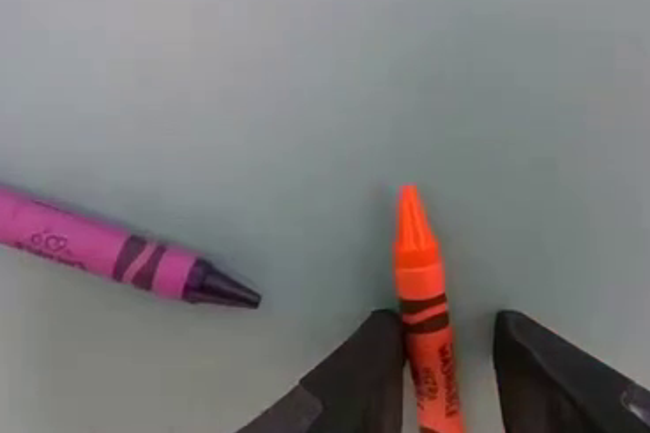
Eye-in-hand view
Is it a move to the right to line the TCP up with the purple crayon at pixel x=20, y=223?
A) Yes
B) No
Answer: B
I need to line up with the orange crayon at pixel x=424, y=333. How far sideways?
Answer: left: 0.5 cm
you need to point at the purple crayon at pixel x=20, y=223 - up or down in your camera picture?
A) up
B) down
Answer: A
